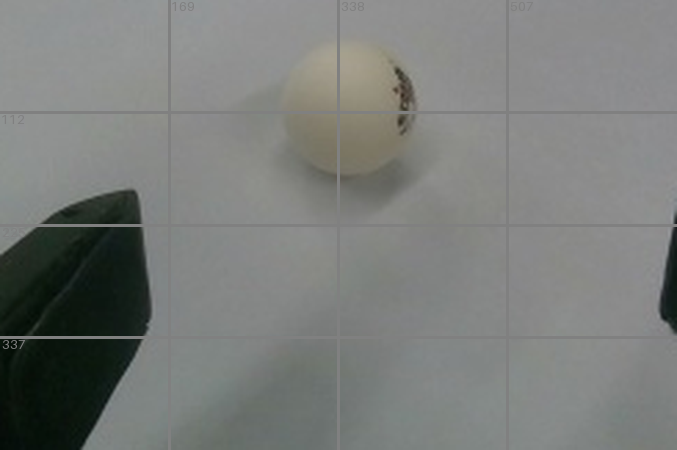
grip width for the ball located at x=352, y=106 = 37 mm
